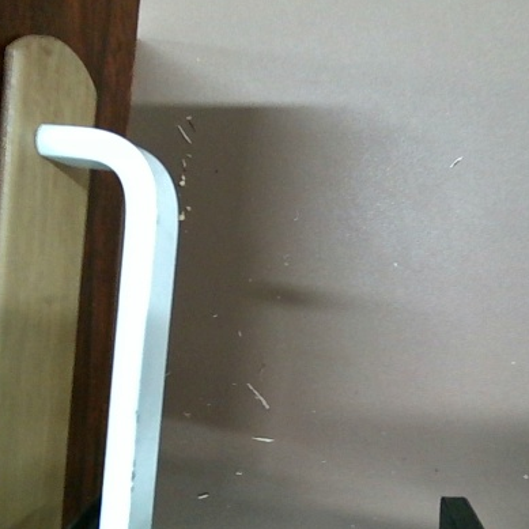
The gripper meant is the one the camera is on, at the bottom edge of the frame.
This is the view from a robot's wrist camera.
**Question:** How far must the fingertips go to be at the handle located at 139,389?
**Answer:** Roughly 7.4cm.

